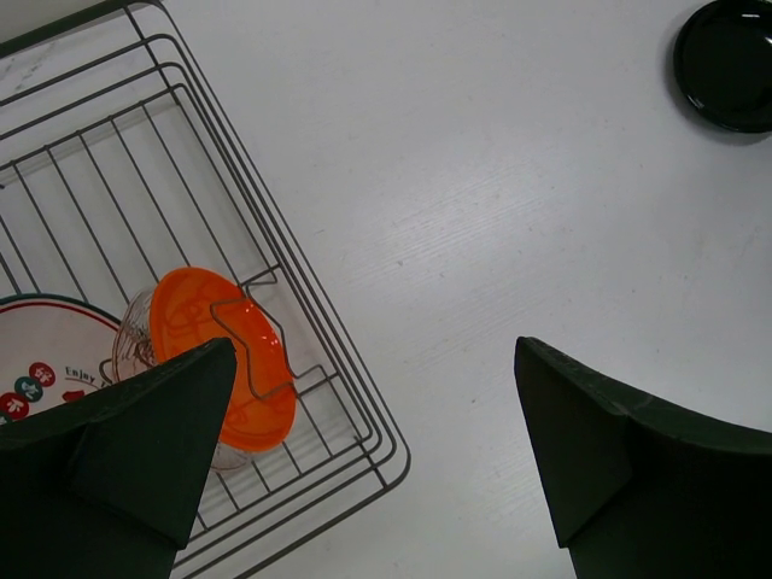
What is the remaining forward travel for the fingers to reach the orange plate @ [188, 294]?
~0.131 m
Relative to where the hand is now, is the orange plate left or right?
left
